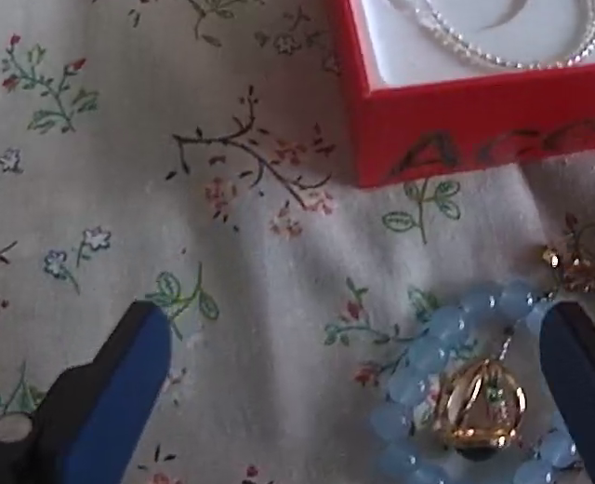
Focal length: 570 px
Point (561, 338) and point (69, 147) differ in depth, and the closer of them is point (561, 338).
Ranking point (331, 369) and point (52, 478) by depth, the farther comes out as point (331, 369).
The image puts point (523, 348) at a depth of 16.1 cm.
Relative to the camera, point (71, 146) sits at a depth of 18.1 cm.
The distance of point (69, 147) from point (523, 348) is about 15.9 cm.
